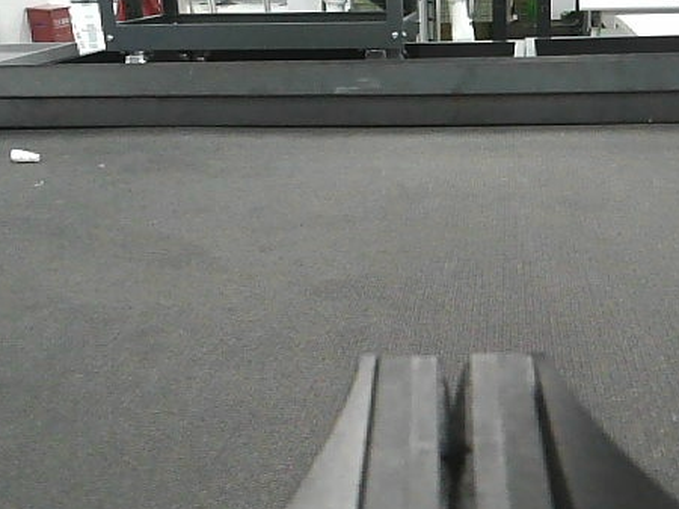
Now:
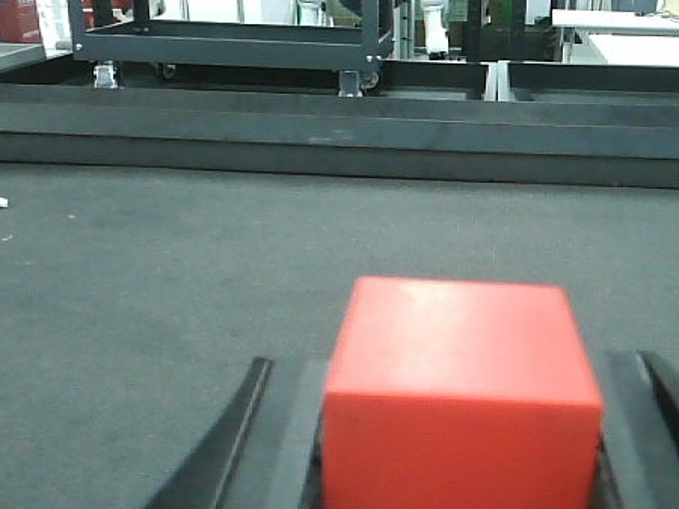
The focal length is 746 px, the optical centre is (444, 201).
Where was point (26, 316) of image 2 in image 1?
[56, 242]
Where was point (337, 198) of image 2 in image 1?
[365, 143]
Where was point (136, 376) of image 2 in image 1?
[165, 286]
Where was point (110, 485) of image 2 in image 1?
[139, 370]
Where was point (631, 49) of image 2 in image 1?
[661, 23]
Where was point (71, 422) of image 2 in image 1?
[100, 322]
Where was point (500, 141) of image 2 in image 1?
[529, 81]
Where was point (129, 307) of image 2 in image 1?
[157, 232]
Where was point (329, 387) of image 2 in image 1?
moved
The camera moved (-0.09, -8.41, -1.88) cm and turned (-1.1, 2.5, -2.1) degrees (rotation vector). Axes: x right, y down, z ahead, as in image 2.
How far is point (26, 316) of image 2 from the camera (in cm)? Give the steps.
Same point in image 1: (56, 242)
Lens distortion: small
Without the rotation = (56, 242) rotated by (1.1, -2.5, 2.1) degrees = (13, 213)
Shift in y = 213 - 316 = -103 px
Pixels from centre = 213 - 201 = 12 px
Depth = (focal length * move down - pixels from centre * move ahead) / shift = (746 * (-8.41) - 12 * (-1.88)) / (-103) = (-6273.86 - (-22.56)) / (-103) = -6251.3 / (-103) = 60.7 cm
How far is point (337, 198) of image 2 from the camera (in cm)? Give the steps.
Same point in image 1: (365, 143)
Lens distortion: small
Without the rotation = (365, 143) rotated by (1.1, -2.5, 2.1) degrees = (334, 125)
Shift in y = 125 - 198 = -73 px
Pixels from centre = 125 - 201 = -76 px
Depth = (focal length * move down - pixels from centre * move ahead) / shift = (746 * (-8.41) - (-76) * (-1.88)) / (-73) = (-6273.86 - 142.88) / (-73) = -6416.74 / (-73) = 87.9 cm
